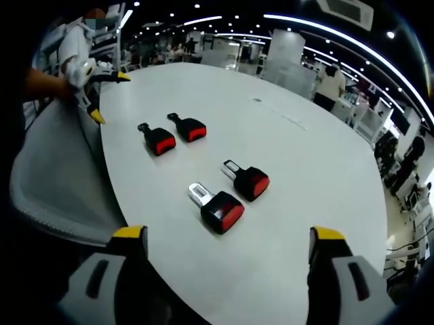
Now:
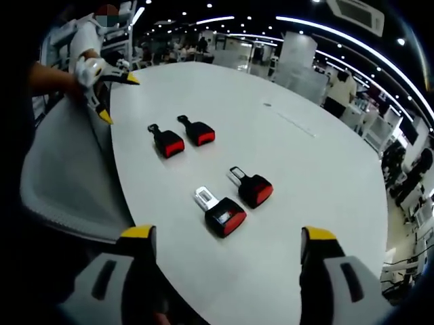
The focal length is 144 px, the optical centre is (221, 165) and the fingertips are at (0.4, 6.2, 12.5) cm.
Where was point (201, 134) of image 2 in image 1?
[192, 130]
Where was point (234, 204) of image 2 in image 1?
[231, 197]
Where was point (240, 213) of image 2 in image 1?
[237, 207]
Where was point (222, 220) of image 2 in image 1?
[219, 215]
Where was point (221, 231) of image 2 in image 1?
[219, 227]
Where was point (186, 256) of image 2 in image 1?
[183, 255]
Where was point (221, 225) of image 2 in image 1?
[219, 220]
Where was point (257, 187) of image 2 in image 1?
[253, 179]
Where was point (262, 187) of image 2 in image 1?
[258, 179]
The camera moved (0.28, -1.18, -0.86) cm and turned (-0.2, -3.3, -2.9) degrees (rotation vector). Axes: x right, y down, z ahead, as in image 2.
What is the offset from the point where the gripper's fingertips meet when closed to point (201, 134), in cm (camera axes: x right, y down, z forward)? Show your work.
Match in image 1: (192, 130)
Lens distortion: small
With the camera's turn undone = (192, 130) rotated by (0.2, 3.3, 2.9) degrees = (202, 129)
Parallax in y = 129 - 134 = -5 px, too small to triangulate
Estimated depth: about 31.1 cm
Right of the camera: about -4.6 cm
Down from the camera: about -6.9 cm
From the fingertips = (right, down, depth) - fingertips = (-4.6, -6.9, 31.1) - (0.4, 6.2, 12.5) = (-5.0, -13.1, 18.6) cm
Between the fingers? no
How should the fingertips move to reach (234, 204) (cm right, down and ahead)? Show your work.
Match in image 1: (231, 197)
Lens distortion: small
With the camera's turn undone = (231, 197) rotated by (0.2, 3.3, 2.9) degrees = (238, 197)
Parallax in y = 197 - 204 = -7 px, too small to triangulate
Estimated depth: about 20.9 cm
Right of the camera: about 2.0 cm
Down from the camera: about 5.8 cm
From the fingertips = (right, down, depth) - fingertips = (2.0, 5.8, 20.9) - (0.4, 6.2, 12.5) = (1.6, -0.4, 8.4) cm
Between the fingers? no
